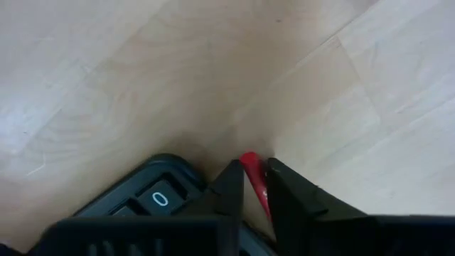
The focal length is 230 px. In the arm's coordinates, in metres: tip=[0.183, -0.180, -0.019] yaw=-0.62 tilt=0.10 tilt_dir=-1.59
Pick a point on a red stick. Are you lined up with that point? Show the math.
Red stick: pixel (250, 165)
Where the gripper would land: (250, 170)
Error right in the picture ≈ -0.003 m
Error up in the picture ≈ 0.010 m
Picture right, in the arm's axes = (cos(yaw), sin(yaw)) = (cos(-0.62), sin(-0.62)) = (0.814, -0.581)
Picture up, in the arm's axes = (-sin(yaw), cos(yaw)) = (0.581, 0.814)
Move = error right * picture right + error up * picture up = -0.003 * (0.814, -0.581) + 0.010 * (0.581, 0.814) = (0.003, 0.010) m
Goal = tip + move = (0.183, -0.180) + (0.003, 0.010) = (0.186, -0.170) m
Length of the move = sqrt(0.003^2 + 0.010^2) = 0.010 m
Lined up (within 0.02 m)? 0.010 < 0.02, so yes
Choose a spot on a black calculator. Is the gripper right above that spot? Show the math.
Black calculator: pixel (153, 199)
Where the gripper would land: (250, 170)
Error right in the picture ≈ -0.042 m
Error up in the picture ≈ -0.001 m
Picture right, in the arm's axes = (cos(yaw), sin(yaw)) = (cos(-0.62), sin(-0.62)) = (0.814, -0.581)
Picture up, in the arm's axes = (-sin(yaw), cos(yaw)) = (0.581, 0.814)
Move = error right * picture right + error up * picture up = -0.042 * (0.814, -0.581) + (-0.001) * (0.581, 0.814) = (-0.035, 0.024) m
Goal = tip + move = (0.183, -0.180) + (-0.035, 0.024) = (0.148, -0.156) m
Length of the move = sqrt((-0.035)^2 + 0.024^2) = 0.042 m
Lined up (within 0.02 m)? 0.042 >= 0.02, so no
